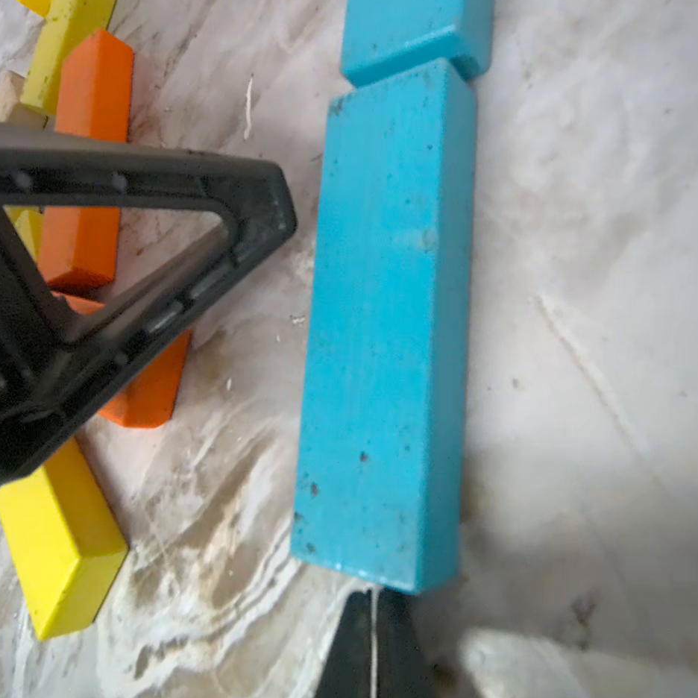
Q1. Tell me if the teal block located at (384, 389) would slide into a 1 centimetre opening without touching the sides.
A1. No

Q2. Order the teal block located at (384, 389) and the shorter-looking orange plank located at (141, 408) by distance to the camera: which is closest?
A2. It looks like the teal block is nearer.

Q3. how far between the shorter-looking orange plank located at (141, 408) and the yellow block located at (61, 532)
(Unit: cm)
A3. Around 4.2 centimetres.

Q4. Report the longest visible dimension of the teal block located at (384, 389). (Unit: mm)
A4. around 87 millimetres

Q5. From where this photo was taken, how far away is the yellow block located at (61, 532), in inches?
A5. Roughly 5.6 inches.

